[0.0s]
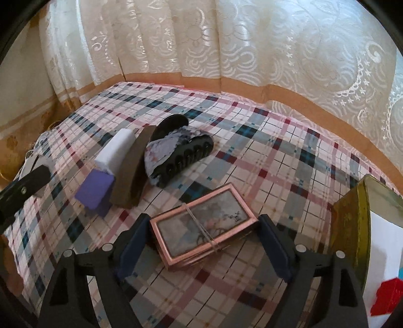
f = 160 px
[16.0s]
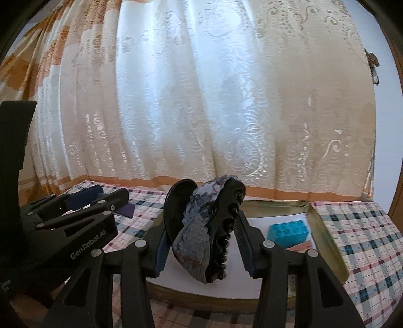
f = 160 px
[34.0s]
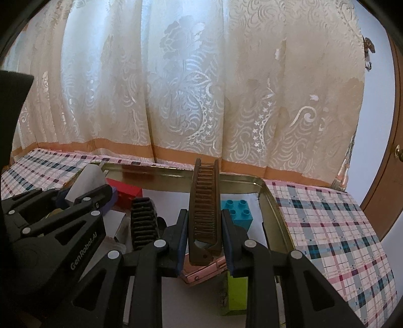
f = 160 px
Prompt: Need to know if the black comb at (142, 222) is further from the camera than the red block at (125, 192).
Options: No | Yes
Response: No

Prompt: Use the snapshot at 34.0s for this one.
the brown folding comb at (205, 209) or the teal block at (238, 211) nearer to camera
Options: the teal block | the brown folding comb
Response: the brown folding comb

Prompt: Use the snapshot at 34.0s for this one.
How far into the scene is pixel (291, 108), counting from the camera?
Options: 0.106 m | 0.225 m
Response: 0.225 m

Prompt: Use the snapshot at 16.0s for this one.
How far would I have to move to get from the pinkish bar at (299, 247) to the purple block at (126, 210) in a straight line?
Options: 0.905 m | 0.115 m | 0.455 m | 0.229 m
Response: 0.229 m

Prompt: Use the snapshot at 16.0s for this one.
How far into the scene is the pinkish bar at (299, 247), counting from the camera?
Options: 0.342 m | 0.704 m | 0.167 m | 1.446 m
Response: 0.167 m

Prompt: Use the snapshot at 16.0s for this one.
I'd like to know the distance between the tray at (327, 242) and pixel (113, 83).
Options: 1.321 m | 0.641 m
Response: 0.641 m

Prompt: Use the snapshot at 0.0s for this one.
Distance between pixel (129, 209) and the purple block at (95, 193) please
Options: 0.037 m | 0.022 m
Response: 0.037 m

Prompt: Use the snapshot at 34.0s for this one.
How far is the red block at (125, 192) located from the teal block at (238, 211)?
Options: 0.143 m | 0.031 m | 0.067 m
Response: 0.143 m

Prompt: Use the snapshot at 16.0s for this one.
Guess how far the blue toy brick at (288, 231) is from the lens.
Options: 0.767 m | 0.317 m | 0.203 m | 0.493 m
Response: 0.203 m

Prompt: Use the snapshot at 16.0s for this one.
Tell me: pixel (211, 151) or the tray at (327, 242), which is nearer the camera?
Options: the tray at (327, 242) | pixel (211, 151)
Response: the tray at (327, 242)

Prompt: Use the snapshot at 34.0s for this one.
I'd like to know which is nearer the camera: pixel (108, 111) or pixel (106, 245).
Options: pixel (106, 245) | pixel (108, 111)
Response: pixel (106, 245)

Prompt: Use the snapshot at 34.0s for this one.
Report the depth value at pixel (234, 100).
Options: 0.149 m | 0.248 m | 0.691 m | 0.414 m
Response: 0.248 m

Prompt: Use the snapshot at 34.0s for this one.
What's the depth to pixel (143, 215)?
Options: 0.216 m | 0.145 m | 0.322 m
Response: 0.145 m

